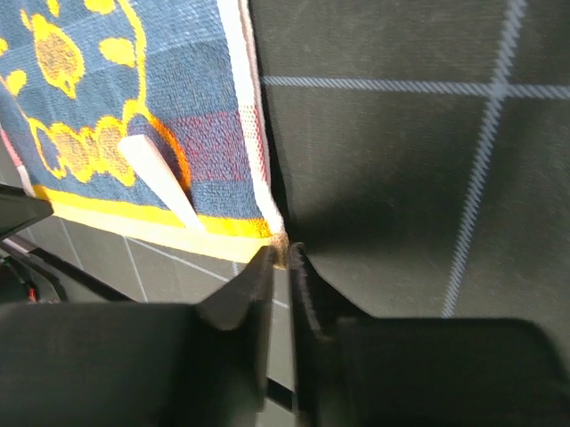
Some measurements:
Prompt: Is the camera more than 2 inches away from the spot at pixel 375,200? Return a boolean.
Response: True

Prompt: Estimate, in the real 3D scene, the distance from the spot at pixel 228,73 to the spot at pixel 388,124. [inches]
Response: 2.4 inches

Prompt: Which lies at a shorter distance from the camera: the spot at pixel 336,135 or the spot at pixel 215,275?
Response: The spot at pixel 336,135

Prompt: Kindly provide the distance between the spot at pixel 375,200 and the spot at pixel 525,254. [inches]
Response: 1.8 inches

Prompt: Find the depth of the spot at pixel 388,124. [inches]
Response: 4.2 inches

Prompt: What's the depth to the spot at pixel 228,73 in inches?
Response: 4.9 inches

Prompt: Find the distance between the spot at pixel 525,254 and the camera. [inches]
Response: 3.9 inches

